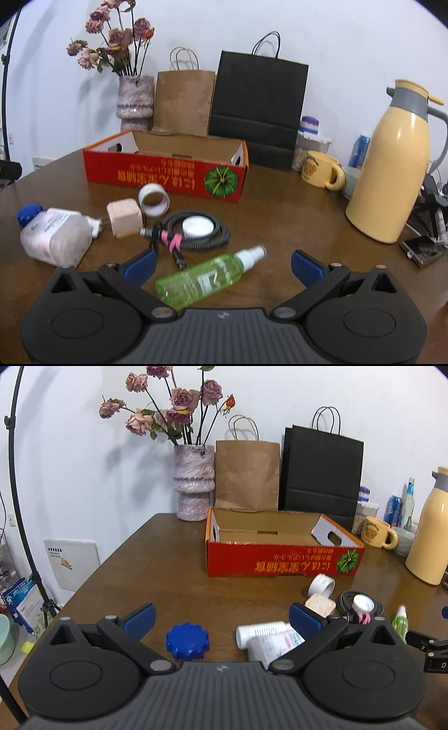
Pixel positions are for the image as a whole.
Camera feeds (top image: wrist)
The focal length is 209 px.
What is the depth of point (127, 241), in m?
0.241
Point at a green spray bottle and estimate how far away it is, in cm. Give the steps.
Pixel: (208, 276)
Edge pixels: (206, 260), (219, 291)
Size in the image = sqrt((219 - 206)**2 + (291 - 260)**2) = 34 px
Actual size ~ 3.1 cm
Distance from the camera = focal length * actual size / size in the image = 209 * 3.1 / 34 = 19.1 cm
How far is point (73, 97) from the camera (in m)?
0.677
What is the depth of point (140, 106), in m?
0.571
